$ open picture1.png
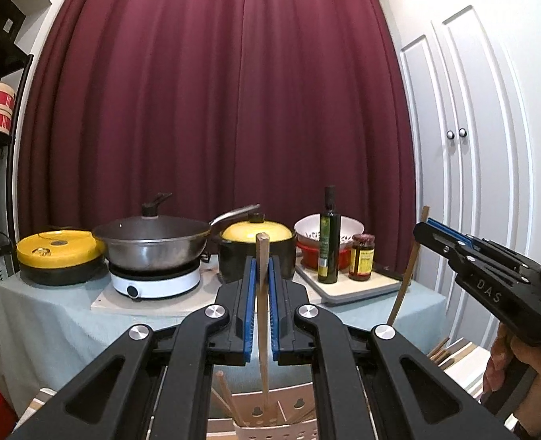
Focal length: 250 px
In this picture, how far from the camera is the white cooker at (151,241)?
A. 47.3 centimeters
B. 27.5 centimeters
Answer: A.
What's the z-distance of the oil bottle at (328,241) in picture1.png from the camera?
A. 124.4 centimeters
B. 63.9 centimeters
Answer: B.
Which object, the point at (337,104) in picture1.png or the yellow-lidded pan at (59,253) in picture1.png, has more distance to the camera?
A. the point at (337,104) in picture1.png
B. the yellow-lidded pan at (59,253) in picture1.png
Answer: A.
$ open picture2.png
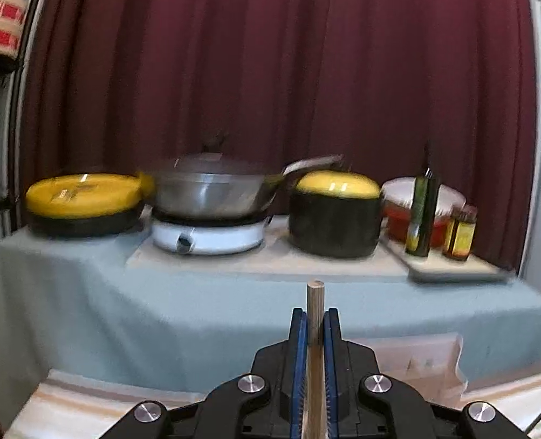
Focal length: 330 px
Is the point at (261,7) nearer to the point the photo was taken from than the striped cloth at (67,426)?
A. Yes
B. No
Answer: B.
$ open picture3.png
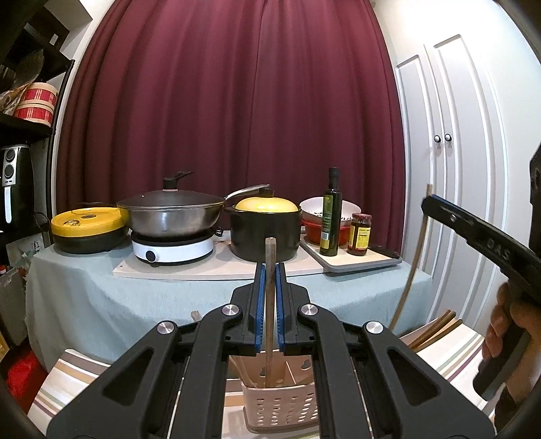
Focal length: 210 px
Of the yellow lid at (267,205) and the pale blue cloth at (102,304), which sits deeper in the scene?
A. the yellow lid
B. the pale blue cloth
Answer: A.
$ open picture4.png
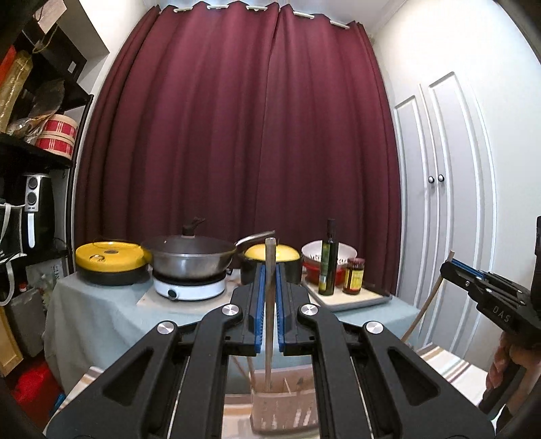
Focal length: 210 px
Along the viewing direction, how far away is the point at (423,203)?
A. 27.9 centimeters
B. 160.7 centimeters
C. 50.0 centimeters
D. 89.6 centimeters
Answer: D.
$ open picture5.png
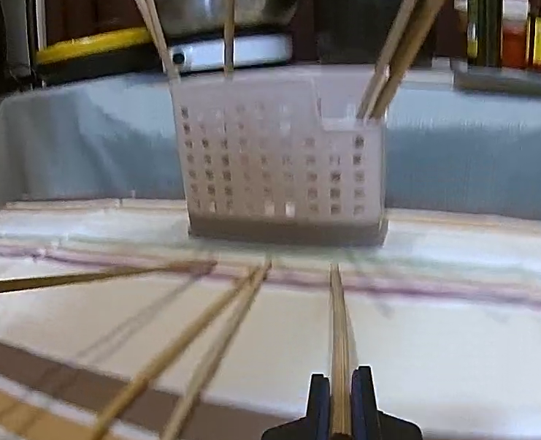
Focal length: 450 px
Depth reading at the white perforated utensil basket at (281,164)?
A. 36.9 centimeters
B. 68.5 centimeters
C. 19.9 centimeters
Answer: A.
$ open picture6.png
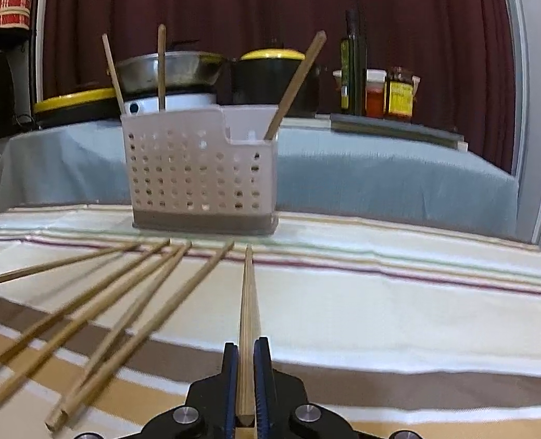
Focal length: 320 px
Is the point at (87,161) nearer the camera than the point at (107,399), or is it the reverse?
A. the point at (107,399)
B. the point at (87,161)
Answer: A.
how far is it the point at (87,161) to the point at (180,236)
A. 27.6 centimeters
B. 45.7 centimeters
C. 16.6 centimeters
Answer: B.
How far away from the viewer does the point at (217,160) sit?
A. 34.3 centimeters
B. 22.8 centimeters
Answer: A.
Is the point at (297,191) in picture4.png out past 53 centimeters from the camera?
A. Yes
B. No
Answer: A.
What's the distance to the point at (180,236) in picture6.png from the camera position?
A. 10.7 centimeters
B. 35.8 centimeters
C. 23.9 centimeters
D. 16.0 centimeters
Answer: B.
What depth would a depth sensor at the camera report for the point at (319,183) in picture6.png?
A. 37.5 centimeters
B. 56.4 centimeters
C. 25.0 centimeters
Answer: B.
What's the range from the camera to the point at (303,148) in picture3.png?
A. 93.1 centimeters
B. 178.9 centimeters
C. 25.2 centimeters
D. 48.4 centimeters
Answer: A.
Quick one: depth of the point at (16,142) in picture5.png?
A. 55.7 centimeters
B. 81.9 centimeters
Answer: B.
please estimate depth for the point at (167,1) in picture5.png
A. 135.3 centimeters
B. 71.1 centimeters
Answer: B.
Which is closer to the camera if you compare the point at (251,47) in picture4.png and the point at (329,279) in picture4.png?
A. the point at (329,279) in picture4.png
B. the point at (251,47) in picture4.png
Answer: A.
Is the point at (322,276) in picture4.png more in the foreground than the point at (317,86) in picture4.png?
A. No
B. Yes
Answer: B.
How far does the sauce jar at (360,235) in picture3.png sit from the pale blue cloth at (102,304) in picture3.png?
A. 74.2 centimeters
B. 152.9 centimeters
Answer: A.
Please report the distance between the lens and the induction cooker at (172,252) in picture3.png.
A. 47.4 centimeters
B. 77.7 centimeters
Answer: A.
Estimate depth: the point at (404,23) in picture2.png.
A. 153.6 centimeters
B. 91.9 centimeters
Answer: B.
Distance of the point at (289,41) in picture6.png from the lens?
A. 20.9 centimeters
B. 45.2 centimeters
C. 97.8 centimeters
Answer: C.
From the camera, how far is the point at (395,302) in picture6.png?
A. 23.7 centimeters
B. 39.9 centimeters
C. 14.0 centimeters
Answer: A.
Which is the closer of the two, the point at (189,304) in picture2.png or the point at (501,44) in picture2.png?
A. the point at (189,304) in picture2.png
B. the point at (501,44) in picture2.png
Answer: A.
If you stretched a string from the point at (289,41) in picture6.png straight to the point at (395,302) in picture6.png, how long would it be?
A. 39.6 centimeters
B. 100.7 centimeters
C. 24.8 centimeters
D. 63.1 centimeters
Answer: B.
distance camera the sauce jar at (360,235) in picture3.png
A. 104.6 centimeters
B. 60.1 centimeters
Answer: B.
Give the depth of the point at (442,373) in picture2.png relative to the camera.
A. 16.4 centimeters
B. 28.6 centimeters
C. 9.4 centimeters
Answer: B.
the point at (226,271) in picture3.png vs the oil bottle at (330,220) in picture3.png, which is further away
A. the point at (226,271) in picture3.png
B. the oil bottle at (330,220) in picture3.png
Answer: B.
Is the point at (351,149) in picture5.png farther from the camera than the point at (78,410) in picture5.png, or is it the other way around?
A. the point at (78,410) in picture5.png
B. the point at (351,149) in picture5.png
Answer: B.
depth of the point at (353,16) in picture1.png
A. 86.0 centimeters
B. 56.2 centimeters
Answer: A.
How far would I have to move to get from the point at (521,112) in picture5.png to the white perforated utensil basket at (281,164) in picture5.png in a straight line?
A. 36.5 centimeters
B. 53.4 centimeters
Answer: A.
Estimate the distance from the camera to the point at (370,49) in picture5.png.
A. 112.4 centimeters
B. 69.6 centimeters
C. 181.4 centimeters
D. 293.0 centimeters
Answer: B.
